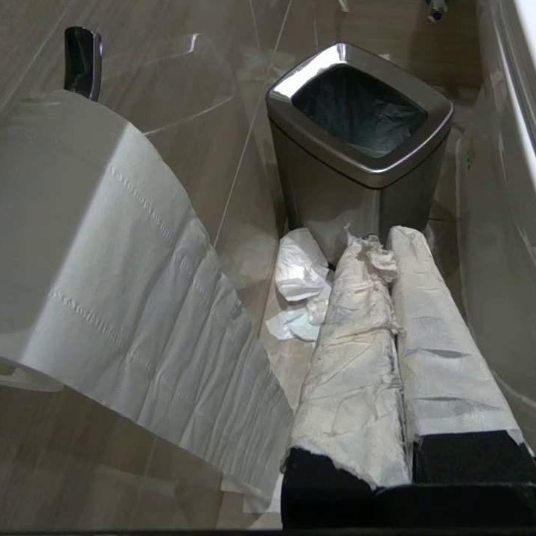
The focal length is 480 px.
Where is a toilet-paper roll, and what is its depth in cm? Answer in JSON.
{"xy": [62, 280], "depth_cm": 15.9}
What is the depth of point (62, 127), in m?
0.174
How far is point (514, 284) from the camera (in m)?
0.636
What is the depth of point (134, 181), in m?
0.191
